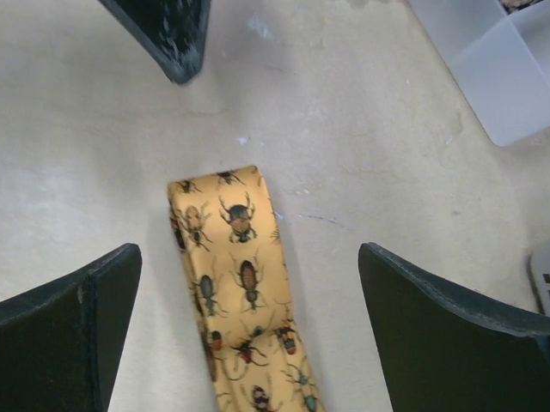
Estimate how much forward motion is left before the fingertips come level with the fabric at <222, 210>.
about 1.4 inches
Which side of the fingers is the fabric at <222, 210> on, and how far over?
0.5 inches to the left
